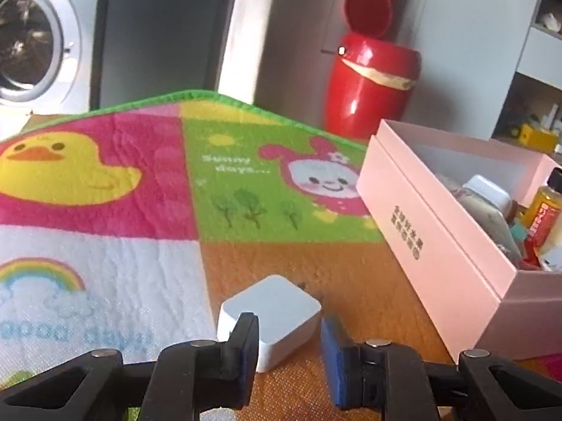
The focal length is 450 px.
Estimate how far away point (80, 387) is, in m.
0.073
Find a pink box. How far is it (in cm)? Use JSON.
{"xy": [478, 301], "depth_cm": 21.8}
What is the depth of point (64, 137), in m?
0.352
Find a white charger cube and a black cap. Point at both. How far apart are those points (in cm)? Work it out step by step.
White charger cube: at (285, 310), depth ≈ 21.3 cm
Black cap: at (558, 179), depth ≈ 32.6 cm
Difference across the image ≈ 24.0 cm
Depth difference = 32.6 - 21.3 = 11.3 cm
Total distance = sqrt(difference across the image^2 + depth difference^2) = sqrt(24.0^2 + 11.3^2) = 26.5 cm
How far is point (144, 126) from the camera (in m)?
0.407
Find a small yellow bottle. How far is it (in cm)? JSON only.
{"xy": [545, 209], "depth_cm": 33.3}
